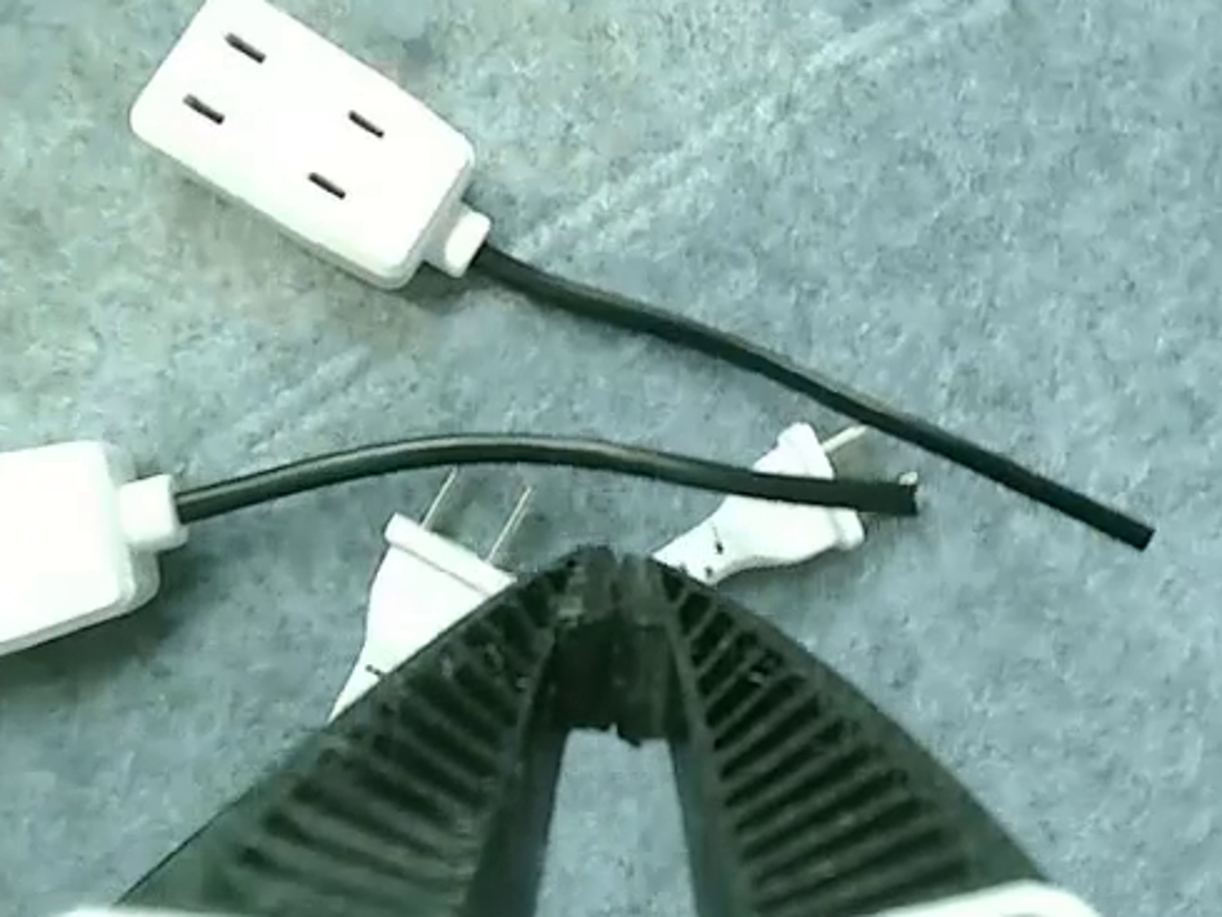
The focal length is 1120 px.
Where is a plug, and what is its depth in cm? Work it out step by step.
Position in the image: (268, 111)
Endpoints: (276, 223), (374, 70)
Size in pixels = √((374 − 276)² + (223 − 70)²) = 182 px
Actual size ≈ 3.2 cm
Distance from the camera = focal length × actual size ÷ size in pixels = 1120 × 3.2 ÷ 182 = 19.7 cm
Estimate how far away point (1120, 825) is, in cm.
22.1
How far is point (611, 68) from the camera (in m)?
0.223
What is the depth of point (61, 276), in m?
0.201
